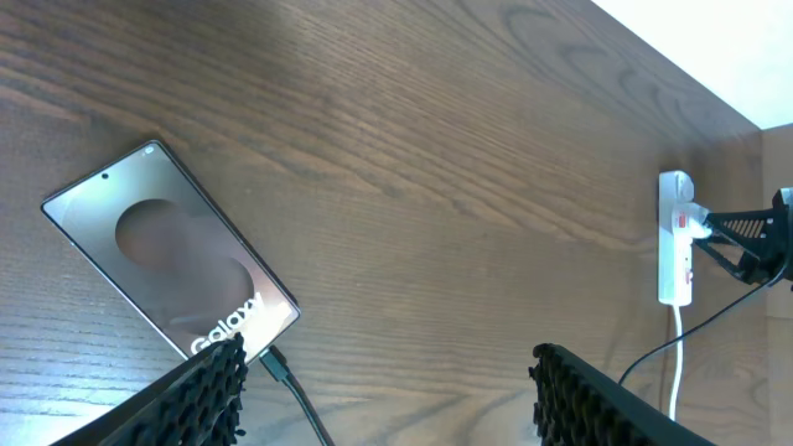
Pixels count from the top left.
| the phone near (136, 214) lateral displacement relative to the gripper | Left by 0.172 m. |
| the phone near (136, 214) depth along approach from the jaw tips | 0.167 m. |
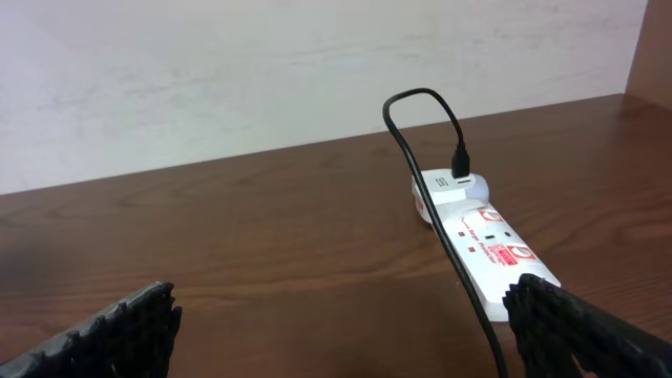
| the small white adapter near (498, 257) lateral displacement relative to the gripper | Right by 0.140 m. |
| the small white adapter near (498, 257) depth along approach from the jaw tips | 0.167 m. |
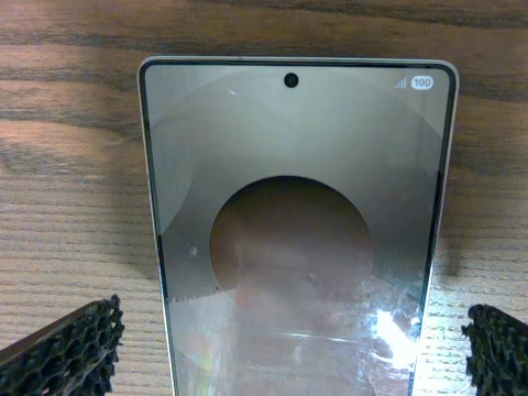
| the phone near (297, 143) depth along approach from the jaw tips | 0.015 m. |
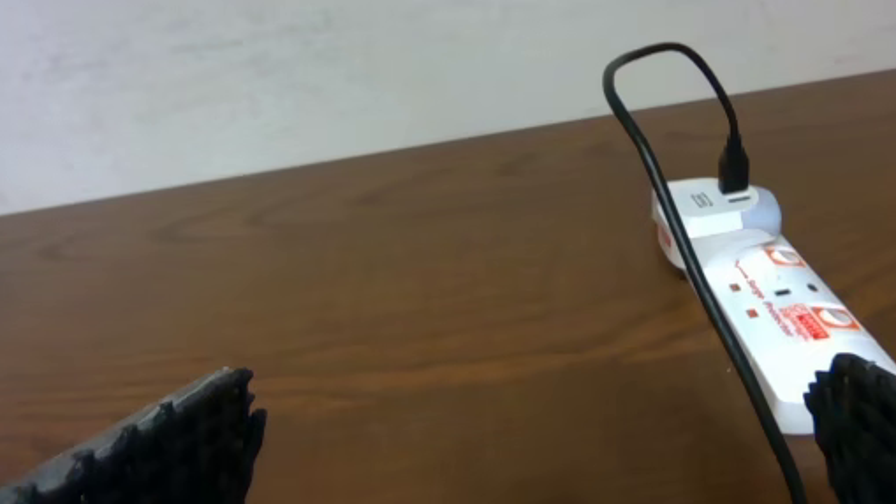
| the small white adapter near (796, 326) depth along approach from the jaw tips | 0.167 m. |
